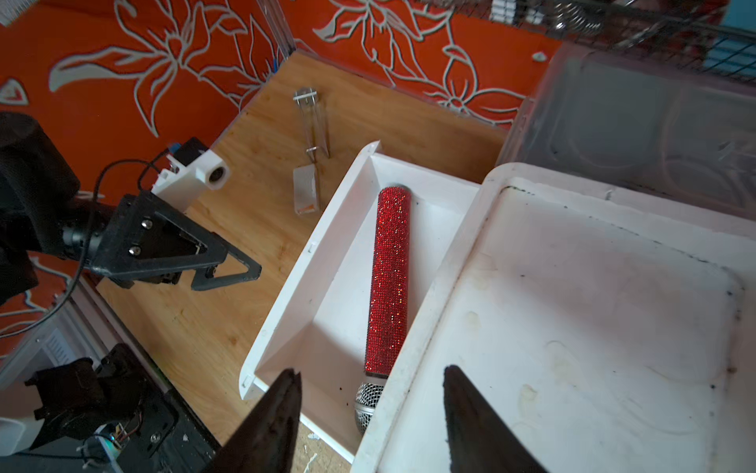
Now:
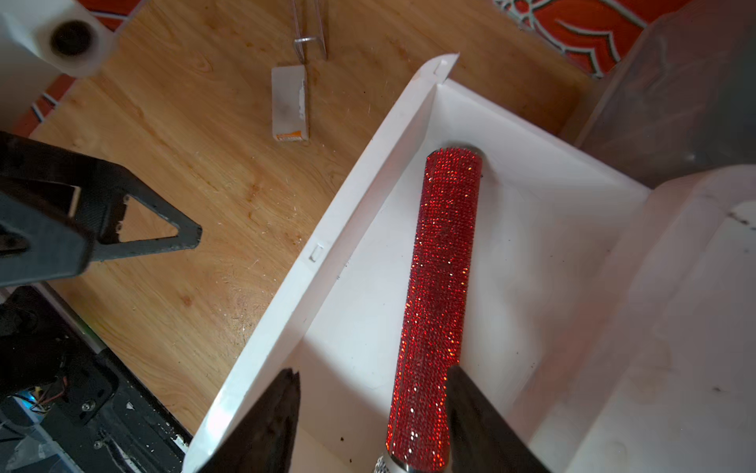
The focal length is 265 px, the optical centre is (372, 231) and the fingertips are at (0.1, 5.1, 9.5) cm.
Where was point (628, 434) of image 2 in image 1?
[477, 306]
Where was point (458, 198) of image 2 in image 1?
[396, 212]
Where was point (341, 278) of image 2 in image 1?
[335, 279]
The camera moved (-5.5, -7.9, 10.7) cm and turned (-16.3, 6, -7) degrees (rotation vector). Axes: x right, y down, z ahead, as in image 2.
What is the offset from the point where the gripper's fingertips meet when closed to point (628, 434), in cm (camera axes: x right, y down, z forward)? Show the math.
Match in image 1: (477, 306)
Lens distortion: small
Corrected for the turn = (477, 306) rotated by (16.3, -6, 7) degrees = (438, 237)
Disparity in y = 237 - 434 = -197 px
Pixels from centre = 237 - 231 = 6 px
Depth = (focal length * move down - pixels from centre * move ahead) / disparity = (265 * (-7.9) - 6 * 10.7) / (-197) = (-2093.5 - 64.2) / (-197) = -2157.7 / (-197) = 11.0 cm
Right of the camera ≈ 10.7 cm
Down from the camera ≈ 7.9 cm
Offset = (right, down, depth) - fingertips = (10.7, 7.9, 11.0) - (0.1, 5.1, 9.5) = (10.6, 2.8, 1.5) cm
Is that point where the fingertips would close? no
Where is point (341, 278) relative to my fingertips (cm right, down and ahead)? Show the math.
Match in image 1: (335, 279)
Lens distortion: small
Corrected for the turn = (335, 279) rotated by (16.3, -6, 7) degrees = (305, 197)
Disparity in y = 197 - 278 = -81 px
Pixels from centre = 197 - 231 = -34 px
Depth = (focal length * move down - pixels from centre * move ahead) / disparity = (265 * (-7.9) - (-34) * 10.7) / (-81) = (-2093.5 - (-363.8)) / (-81) = -1729.7 / (-81) = 21.4 cm
Right of the camera ≈ -2.5 cm
Down from the camera ≈ 3.5 cm
Offset = (right, down, depth) - fingertips = (-2.5, 3.5, 21.4) - (0.1, 5.1, 9.5) = (-2.6, -1.6, 11.9) cm
Is that point where the fingertips would close? no
